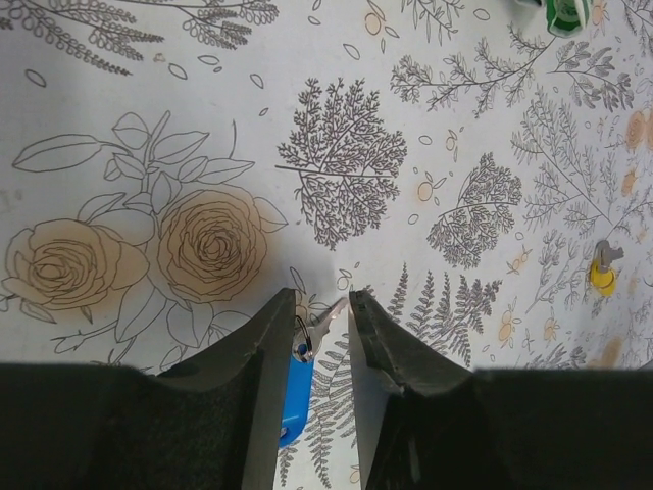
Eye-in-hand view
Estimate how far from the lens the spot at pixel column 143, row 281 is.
The range from the camera to the spot at pixel column 143, row 281 is 12.1 cm.
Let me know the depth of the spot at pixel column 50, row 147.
The distance from the camera to the spot at pixel column 50, row 147 is 10.1 cm.
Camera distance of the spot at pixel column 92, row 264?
The range from the camera to the spot at pixel column 92, row 264 is 11.2 cm.
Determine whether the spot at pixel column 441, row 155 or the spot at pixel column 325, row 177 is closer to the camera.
Looking at the spot at pixel column 441, row 155 and the spot at pixel column 325, row 177, what sits nearer the lens is the spot at pixel column 325, row 177.
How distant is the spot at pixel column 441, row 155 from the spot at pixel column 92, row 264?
The distance from the spot at pixel column 92, row 264 to the spot at pixel column 441, row 155 is 14.5 cm.
